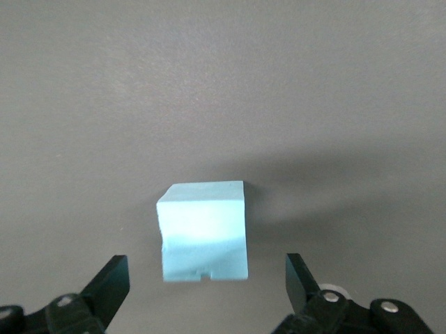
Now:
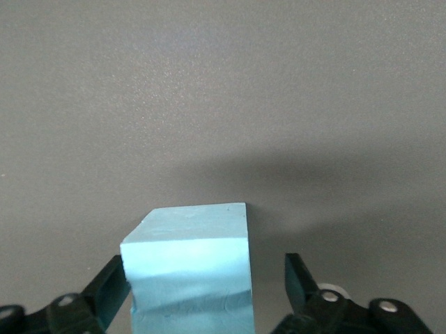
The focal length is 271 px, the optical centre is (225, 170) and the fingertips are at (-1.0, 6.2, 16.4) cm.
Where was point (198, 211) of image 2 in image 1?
[207, 186]
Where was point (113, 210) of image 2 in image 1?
[142, 184]
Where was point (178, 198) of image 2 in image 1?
[192, 176]
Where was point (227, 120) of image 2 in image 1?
[231, 117]
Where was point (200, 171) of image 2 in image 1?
[209, 157]
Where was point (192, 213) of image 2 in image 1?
[203, 187]
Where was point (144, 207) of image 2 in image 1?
[166, 182]
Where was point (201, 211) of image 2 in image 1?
[210, 185]
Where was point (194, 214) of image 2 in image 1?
[205, 187]
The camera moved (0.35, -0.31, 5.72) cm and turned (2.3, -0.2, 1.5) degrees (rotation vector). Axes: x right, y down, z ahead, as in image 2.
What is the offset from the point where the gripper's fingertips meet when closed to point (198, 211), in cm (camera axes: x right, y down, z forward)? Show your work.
Match in image 1: (207, 186)
Lens distortion: small
Corrected for the turn = (207, 186) rotated by (-2.3, 0.2, -1.5) degrees = (208, 197)
Parallax in y = 197 - 211 = -14 px
Pixels from centre = 197 - 170 = 27 px
Depth = (focal length × move down - pixels from centre × move ahead) / parallax = (271 × (-0.31) - 27 × 5.72) / (-14) = (-84.01 - 154.44) / (-14) = -238.45 / (-14) = 17.0 cm
Right of the camera = (x - centre x) × depth / focal length = (198 - 225) × 17.0 / 271 = -1.7 cm
Down from the camera = (y - centre y) × depth / focal length = (211 - 170) × 17.0 / 271 = 2.6 cm
From the fingertips = (right, down, depth) - fingertips = (-1.7, 2.6, 17.0) - (-1.0, 6.2, 16.4) = (-0.7, -3.6, 0.6) cm
Between the fingers? no
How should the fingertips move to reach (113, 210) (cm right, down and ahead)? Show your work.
Match in image 1: (142, 184)
Lens distortion: small
Corrected for the turn = (142, 184) rotated by (-2.3, 0.2, -1.5) degrees = (143, 197)
Parallax in x = 143 - 113 = 30 px
Pixels from centre = 143 - 225 = -82 px
Depth = (focal length × move right - pixels from centre × move ahead) / parallax = (271 × 0.35 - (-82) × 5.72) / 30 = (94.85 - (-469.04)) / 30 = 563.89 / 30 = 18.8 cm
Right of the camera = (x - centre x) × depth / focal length = (113 - 225) × 18.8 / 271 = -7.8 cm
Down from the camera = (y - centre y) × depth / focal length = (210 - 170) × 18.8 / 271 = 2.8 cm
From the fingertips = (right, down, depth) - fingertips = (-7.8, 2.8, 18.8) - (-1.0, 6.2, 16.4) = (-6.8, -3.4, 2.4) cm
Between the fingers? no
